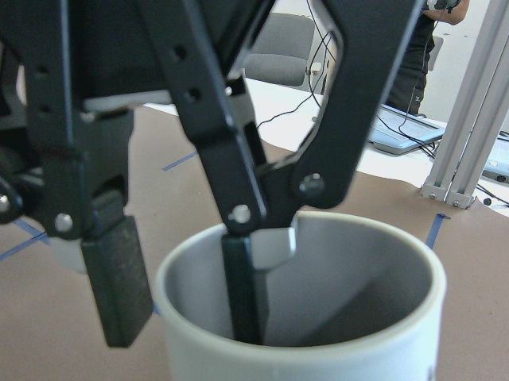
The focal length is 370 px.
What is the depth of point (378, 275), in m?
0.136
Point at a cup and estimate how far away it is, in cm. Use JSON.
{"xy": [355, 301], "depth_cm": 14.4}
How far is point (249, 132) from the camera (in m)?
0.122
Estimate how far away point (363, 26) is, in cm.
8.0
